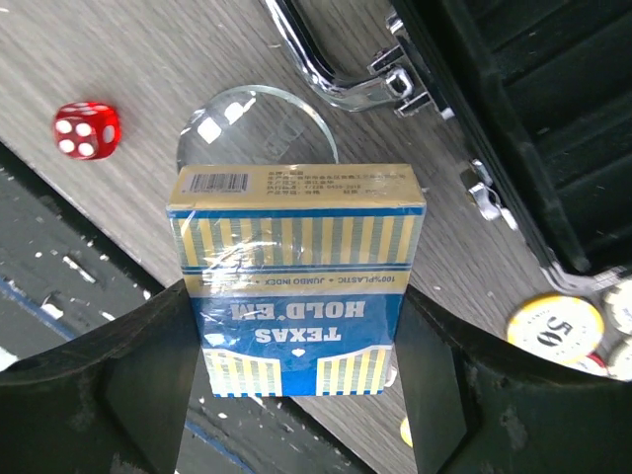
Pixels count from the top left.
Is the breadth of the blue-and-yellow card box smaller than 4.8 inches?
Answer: Yes.
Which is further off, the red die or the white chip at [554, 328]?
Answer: Of the pair the red die and the white chip at [554, 328], the one farther out is the white chip.
